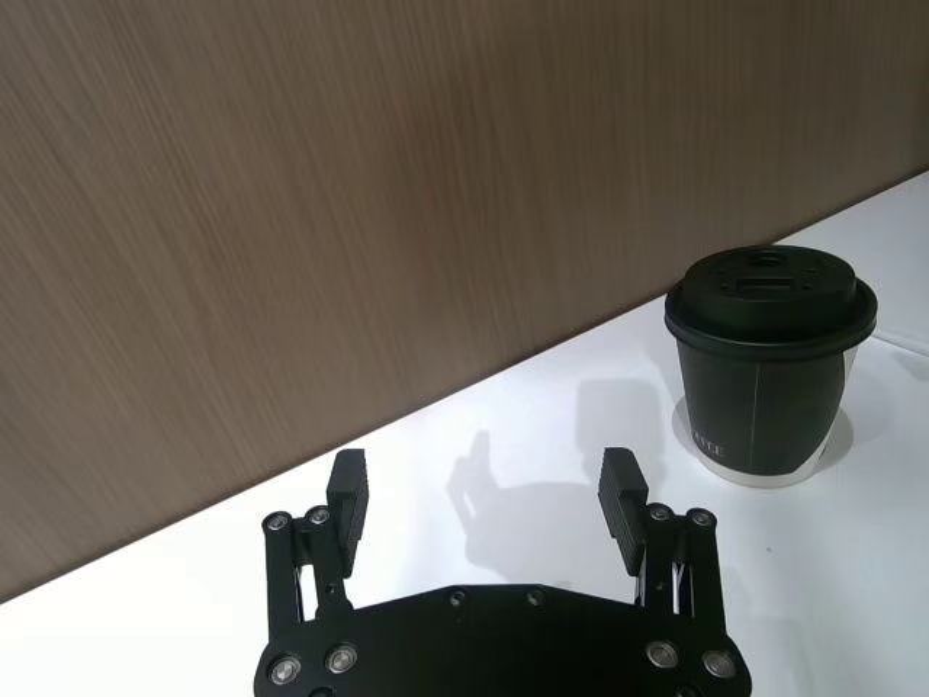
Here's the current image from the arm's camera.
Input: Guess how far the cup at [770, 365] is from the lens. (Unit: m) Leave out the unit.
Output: 0.242
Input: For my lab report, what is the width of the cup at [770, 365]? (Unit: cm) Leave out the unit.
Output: 8.5
